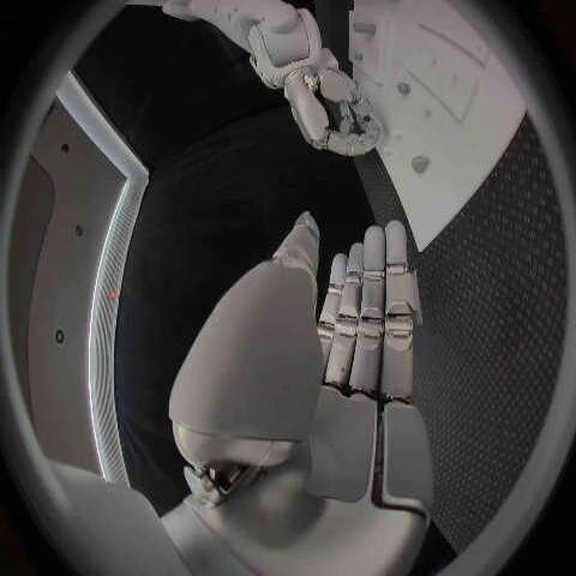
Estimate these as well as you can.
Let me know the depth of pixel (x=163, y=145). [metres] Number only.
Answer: 1.217
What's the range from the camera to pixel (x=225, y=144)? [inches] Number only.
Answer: 46.3
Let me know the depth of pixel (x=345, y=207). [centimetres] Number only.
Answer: 81.6
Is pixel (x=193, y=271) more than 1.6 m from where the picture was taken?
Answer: No
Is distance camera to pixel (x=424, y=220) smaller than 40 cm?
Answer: Yes
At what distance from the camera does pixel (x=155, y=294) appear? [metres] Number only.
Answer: 0.869
